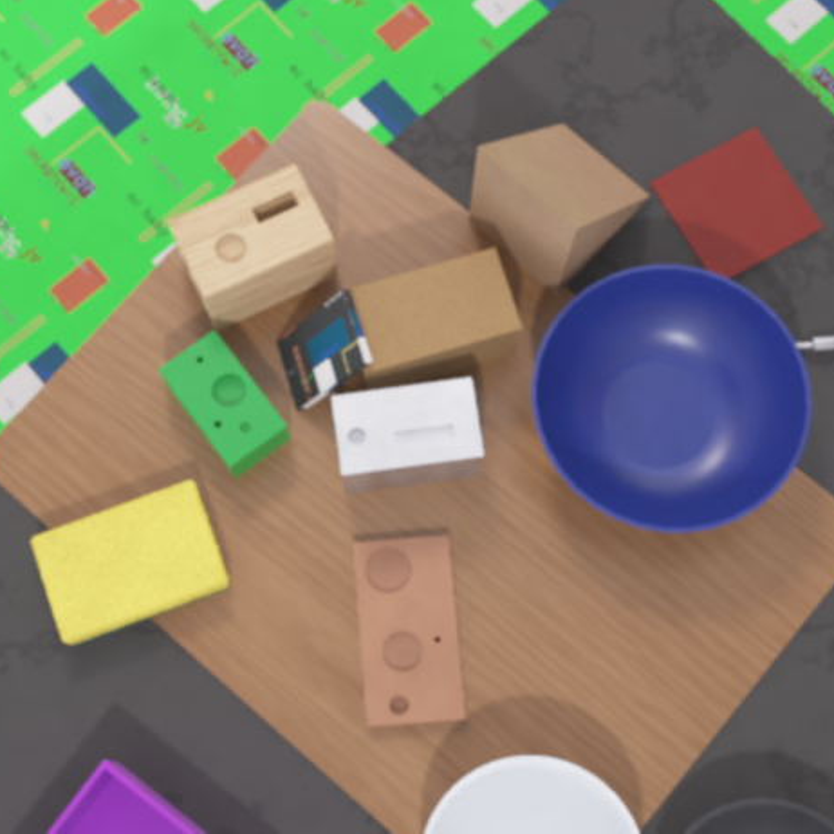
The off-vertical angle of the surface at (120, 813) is 90°.
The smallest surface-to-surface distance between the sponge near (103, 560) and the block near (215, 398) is 2.5 cm.
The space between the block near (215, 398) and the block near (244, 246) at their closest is 1.1 cm.
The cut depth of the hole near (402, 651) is 0.4 cm.
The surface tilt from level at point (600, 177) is 51°.
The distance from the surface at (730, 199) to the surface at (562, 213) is 18.9 cm.
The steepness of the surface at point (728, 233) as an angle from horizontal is 0°.
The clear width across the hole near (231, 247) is 2.1 cm.
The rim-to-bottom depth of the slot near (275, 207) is 2.3 cm.
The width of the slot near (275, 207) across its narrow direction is 1.2 cm.
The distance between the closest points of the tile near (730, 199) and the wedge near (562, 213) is 0.5 cm.
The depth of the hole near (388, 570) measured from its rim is 0.4 cm.
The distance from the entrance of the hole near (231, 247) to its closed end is 0.6 cm.
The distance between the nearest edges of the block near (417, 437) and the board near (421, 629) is 3.5 cm.
